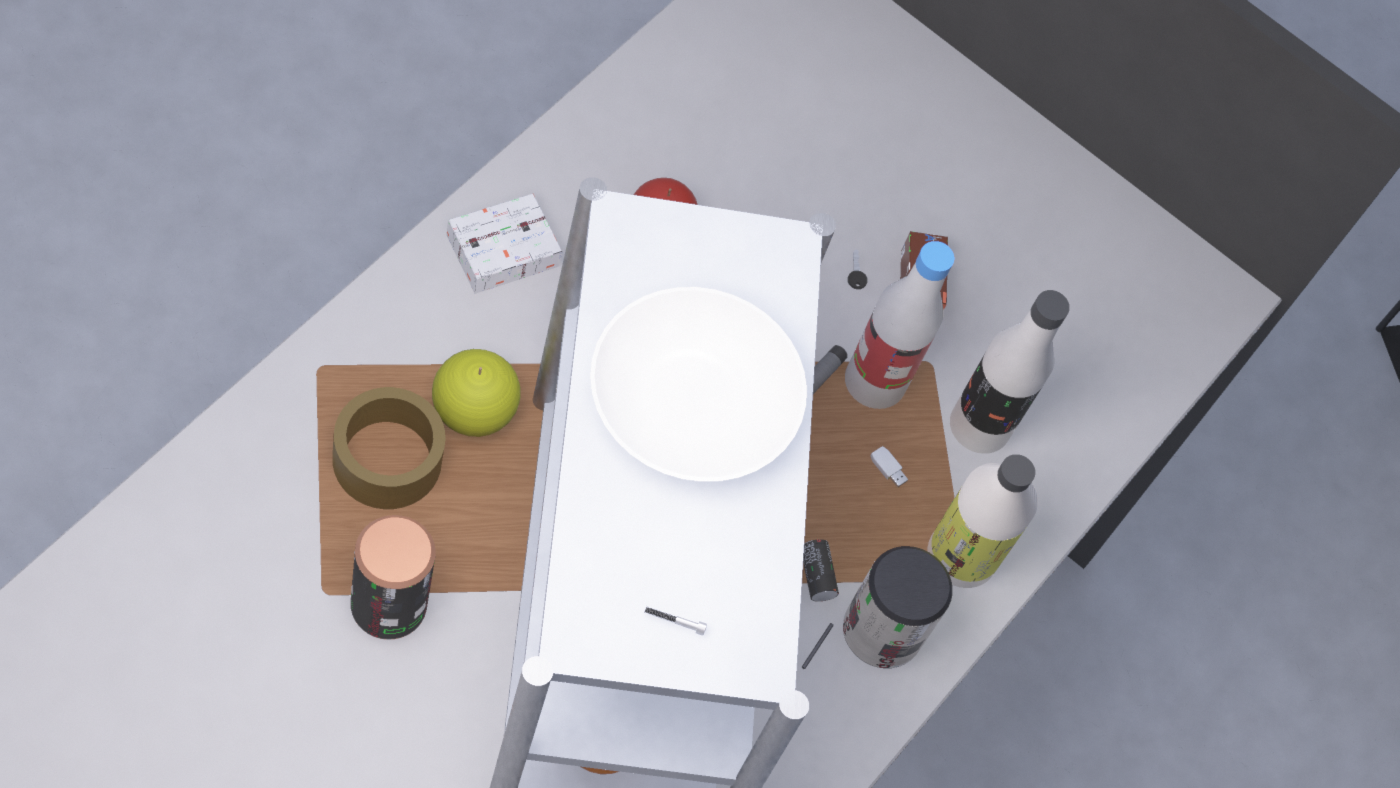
what is distance between the bottle seen at (900, 331) and the surface at (1051, 645)
They're about 0.90 m apart.
Which one is farther, camera-wise: the can seen at (392, 576) or the surface at (1381, 363)?
The surface at (1381, 363) is further away.
For this image, is the surface at (547, 487) less than 1 m away from the camera? (Y/N)
N.
camera to the bottle seen at (900, 331) distance pls
That's 2.07 m.
Which of the plug seen at (888, 466) and the surface at (1381, 59) is the camera farther from?
That would be the surface at (1381, 59).
depth from camera for the surface at (59, 304)
Its depth is about 2.85 m.
